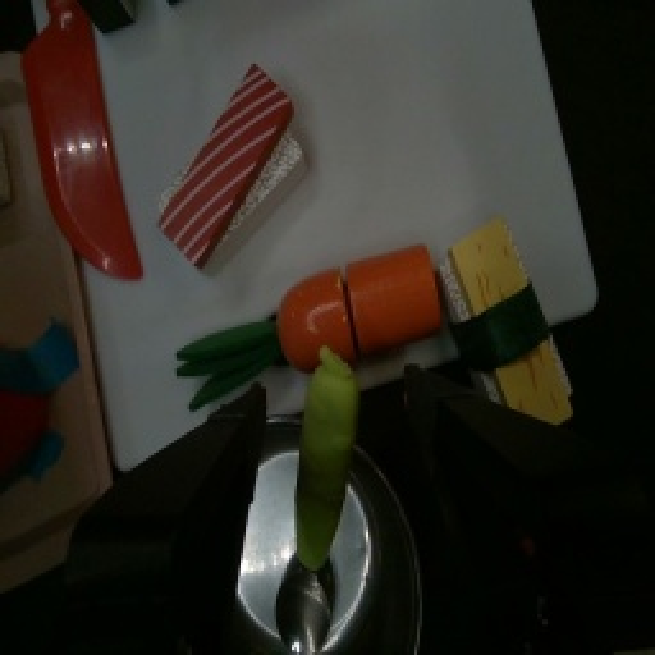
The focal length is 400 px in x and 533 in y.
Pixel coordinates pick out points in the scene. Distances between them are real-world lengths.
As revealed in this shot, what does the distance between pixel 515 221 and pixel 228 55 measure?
0.588ft

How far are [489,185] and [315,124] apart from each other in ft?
0.334

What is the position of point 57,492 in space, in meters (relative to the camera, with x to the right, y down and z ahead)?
(-0.156, 0.070, 0.230)

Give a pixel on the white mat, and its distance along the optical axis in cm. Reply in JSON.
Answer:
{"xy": [449, 116], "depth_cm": 22.6}

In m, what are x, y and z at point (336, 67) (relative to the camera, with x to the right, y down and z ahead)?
(0.005, -0.113, 0.229)

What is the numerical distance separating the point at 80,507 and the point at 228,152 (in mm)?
173

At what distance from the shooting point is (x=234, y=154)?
0.656 ft

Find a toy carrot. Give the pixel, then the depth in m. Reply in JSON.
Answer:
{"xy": [387, 298], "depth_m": 0.189}

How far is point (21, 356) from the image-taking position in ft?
0.735

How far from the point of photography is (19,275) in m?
0.236

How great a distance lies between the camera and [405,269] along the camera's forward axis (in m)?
0.190

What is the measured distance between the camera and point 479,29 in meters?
0.226

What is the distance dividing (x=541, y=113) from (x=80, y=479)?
12.03 inches

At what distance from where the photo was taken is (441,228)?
0.737ft

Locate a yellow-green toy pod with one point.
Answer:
(328, 449)

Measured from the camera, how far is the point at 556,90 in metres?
0.225

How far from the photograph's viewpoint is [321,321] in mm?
191
